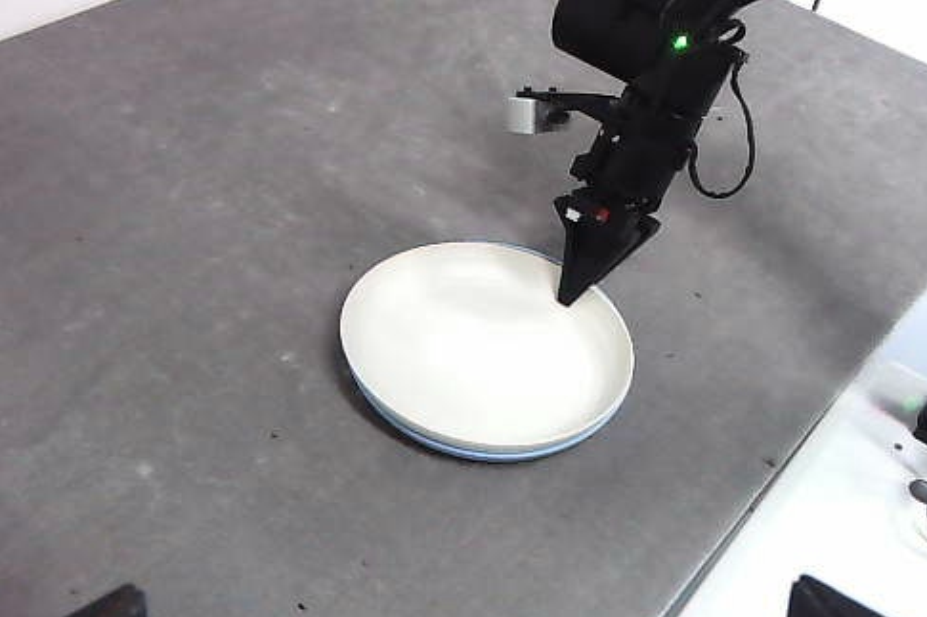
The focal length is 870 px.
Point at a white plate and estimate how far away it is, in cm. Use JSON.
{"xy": [476, 348], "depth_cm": 61.3}
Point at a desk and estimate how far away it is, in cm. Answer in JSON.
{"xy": [73, 321], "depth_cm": 60.4}
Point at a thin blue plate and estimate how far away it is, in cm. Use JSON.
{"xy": [476, 457], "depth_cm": 55.7}
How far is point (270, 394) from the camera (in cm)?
57.9
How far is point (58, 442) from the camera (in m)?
0.540
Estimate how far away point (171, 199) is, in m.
0.697
